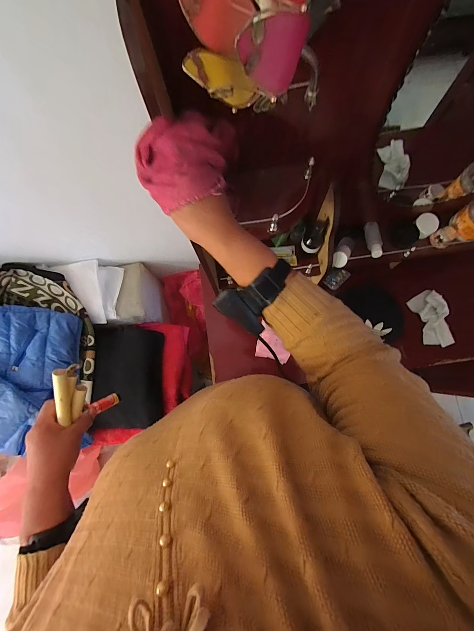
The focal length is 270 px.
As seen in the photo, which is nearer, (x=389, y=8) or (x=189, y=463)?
(x=189, y=463)

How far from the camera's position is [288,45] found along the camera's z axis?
20.0 cm

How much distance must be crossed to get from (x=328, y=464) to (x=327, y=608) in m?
0.07

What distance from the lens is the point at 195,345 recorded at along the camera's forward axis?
3.334 feet

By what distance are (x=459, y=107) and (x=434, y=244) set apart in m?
0.56

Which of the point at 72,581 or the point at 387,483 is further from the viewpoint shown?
the point at 72,581

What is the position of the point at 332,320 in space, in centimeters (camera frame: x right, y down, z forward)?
(10.9, 0.7, 30.2)

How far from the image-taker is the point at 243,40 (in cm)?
18.4

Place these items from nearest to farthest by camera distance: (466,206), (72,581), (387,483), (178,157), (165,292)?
(387,483), (72,581), (178,157), (466,206), (165,292)

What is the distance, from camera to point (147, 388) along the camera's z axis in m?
0.70

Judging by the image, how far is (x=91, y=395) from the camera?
27.54 inches

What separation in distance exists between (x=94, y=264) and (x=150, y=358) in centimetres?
29.9

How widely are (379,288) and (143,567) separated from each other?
2.680ft

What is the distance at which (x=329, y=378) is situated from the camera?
300 millimetres

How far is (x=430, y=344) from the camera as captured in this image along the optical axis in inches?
29.37

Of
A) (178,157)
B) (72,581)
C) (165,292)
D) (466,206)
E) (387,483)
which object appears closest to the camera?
(387,483)

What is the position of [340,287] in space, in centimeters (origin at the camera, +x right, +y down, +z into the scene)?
(30.8, -7.9, 79.3)

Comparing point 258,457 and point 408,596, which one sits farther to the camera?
point 258,457

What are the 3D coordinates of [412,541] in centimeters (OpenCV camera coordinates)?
(9.2, 11.8, 12.9)

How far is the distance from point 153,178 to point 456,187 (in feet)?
2.38

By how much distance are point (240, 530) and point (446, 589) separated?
0.11 m

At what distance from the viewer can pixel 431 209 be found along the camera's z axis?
0.66 meters

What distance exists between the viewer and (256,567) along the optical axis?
0.14 metres
